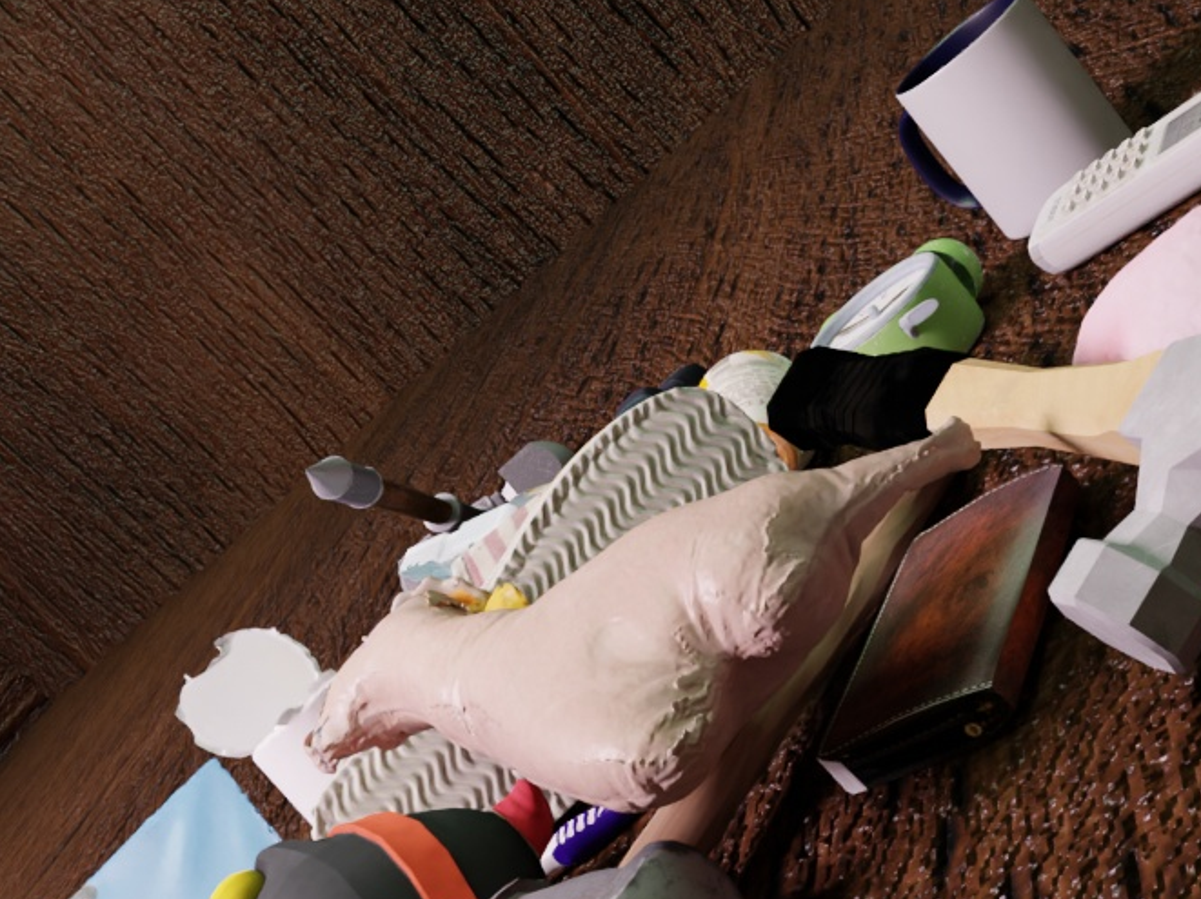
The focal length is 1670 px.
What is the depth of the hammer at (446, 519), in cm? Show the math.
Edges: (306, 475), (572, 455)
Real size across the line of sight: about 16.4 cm
Size in the image = sqrt((572 - 306)^2 + (475 - 455)^2) = 267 px
Distance = focal length * real size / size in the image = 1670 * 16.4 / 267 = 102.6 cm
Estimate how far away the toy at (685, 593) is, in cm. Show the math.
Edges: (334, 675), (980, 457)
Real size across the line of sight: about 23.6 cm
Size in the image = sqrt((980 - 334)^2 + (675 - 457)^2) = 682 px
Distance = focal length * real size / size in the image = 1670 * 23.6 / 682 = 57.8 cm
